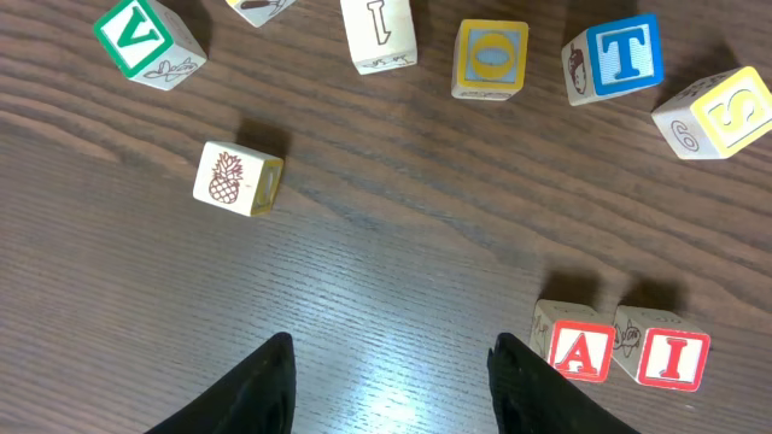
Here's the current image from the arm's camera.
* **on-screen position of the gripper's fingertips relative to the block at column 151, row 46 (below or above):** Below
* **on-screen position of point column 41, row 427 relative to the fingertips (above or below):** Below
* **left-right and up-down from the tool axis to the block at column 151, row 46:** Left 11.1cm; up 6.4cm
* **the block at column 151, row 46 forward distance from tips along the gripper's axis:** 12.7cm
